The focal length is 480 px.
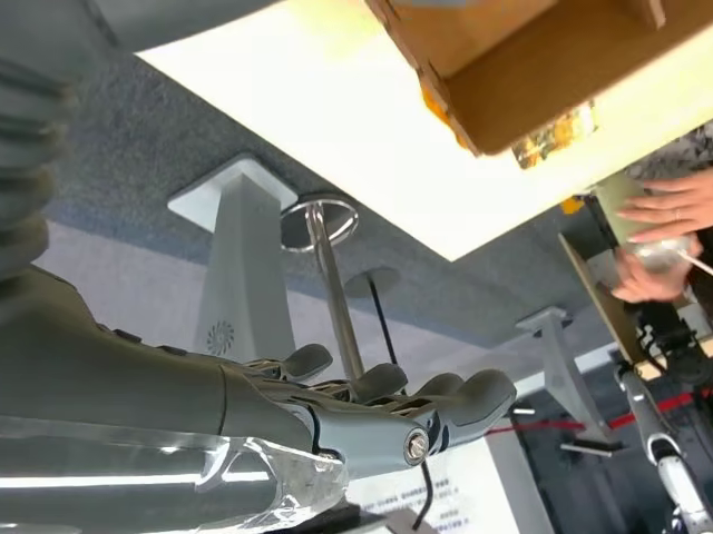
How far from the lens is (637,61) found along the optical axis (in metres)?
0.218

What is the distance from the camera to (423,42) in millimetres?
262

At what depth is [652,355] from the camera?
1827mm

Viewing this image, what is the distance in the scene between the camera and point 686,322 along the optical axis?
1.762 m

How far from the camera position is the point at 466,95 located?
268mm
